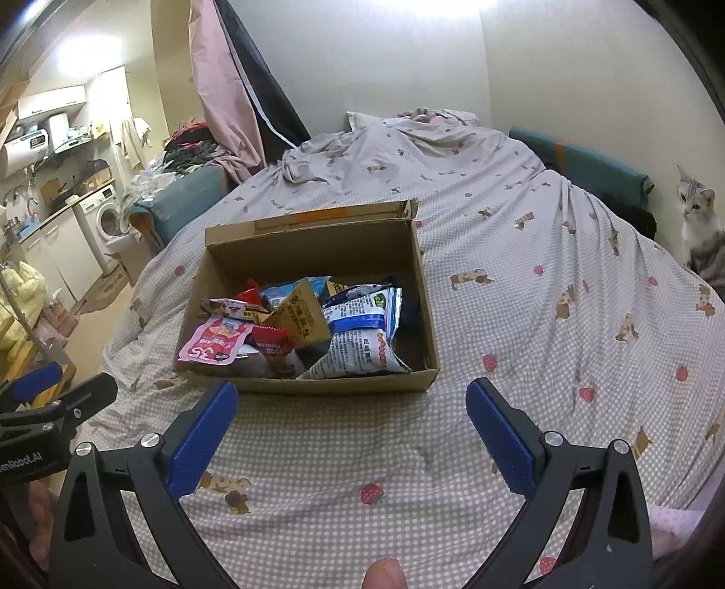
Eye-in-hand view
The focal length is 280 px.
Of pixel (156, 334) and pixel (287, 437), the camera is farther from pixel (156, 334).
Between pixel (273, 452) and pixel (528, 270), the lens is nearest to pixel (273, 452).
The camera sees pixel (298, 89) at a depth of 123.0 cm.
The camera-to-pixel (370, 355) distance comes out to 23.0 cm.
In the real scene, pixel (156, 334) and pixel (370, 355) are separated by 43.0 cm, point to point.
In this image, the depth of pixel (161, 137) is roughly 226.6 cm.
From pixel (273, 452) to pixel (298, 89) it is 168.7 cm.
